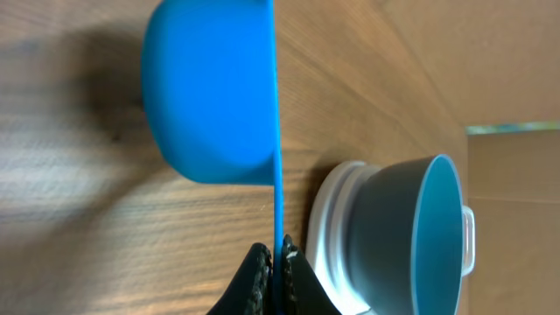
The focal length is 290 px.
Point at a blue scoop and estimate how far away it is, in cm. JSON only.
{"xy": [208, 58], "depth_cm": 8.8}
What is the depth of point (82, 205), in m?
0.140
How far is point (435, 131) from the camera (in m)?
0.636
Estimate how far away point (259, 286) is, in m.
0.067
